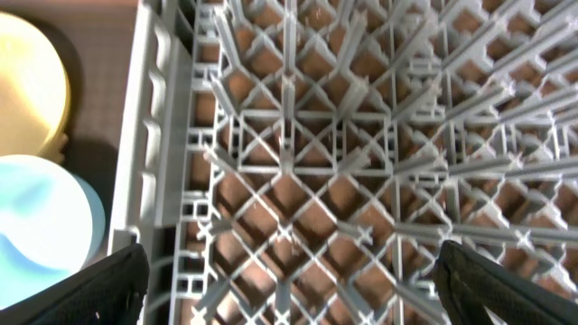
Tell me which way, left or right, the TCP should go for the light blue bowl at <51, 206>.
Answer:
Left
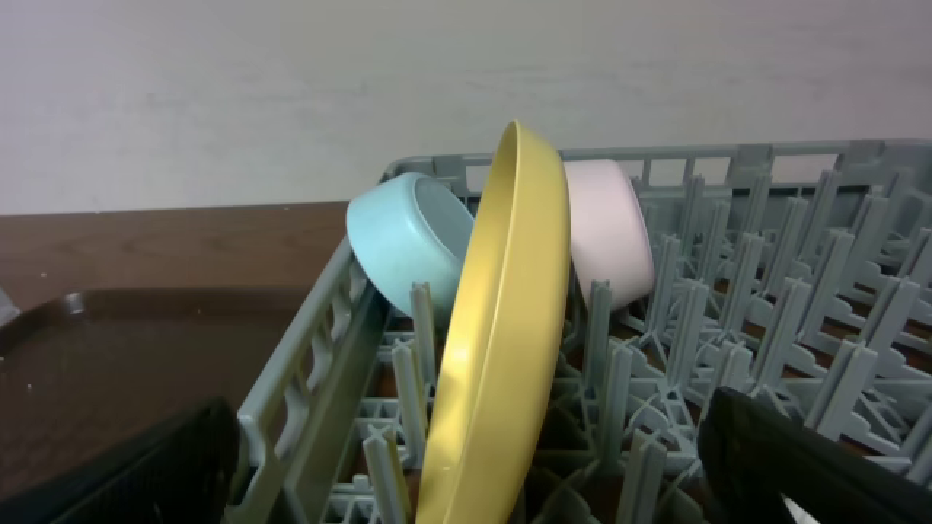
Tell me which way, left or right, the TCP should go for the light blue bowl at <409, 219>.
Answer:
Left
